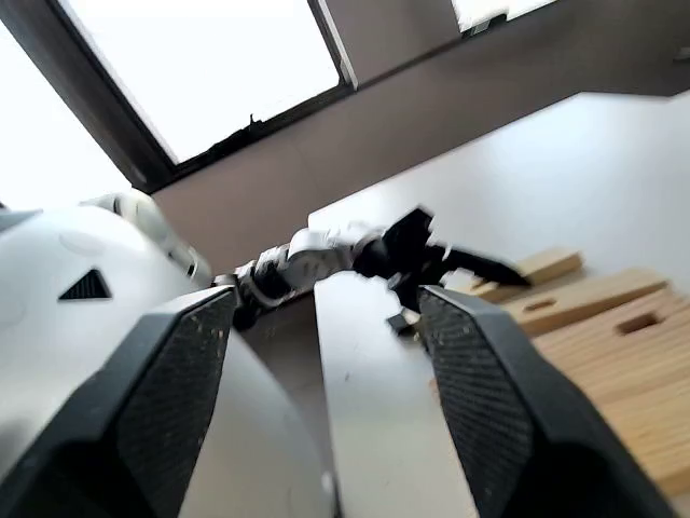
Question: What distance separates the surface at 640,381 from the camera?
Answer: 22.1 cm

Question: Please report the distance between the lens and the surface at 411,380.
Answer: 34.4 cm

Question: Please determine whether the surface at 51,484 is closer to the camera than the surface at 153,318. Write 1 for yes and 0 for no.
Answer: 1

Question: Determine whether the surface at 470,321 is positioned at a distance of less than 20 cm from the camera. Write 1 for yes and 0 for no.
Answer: 1

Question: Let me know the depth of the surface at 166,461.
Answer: 6.3 cm

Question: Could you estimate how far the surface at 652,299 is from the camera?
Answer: 25.8 cm

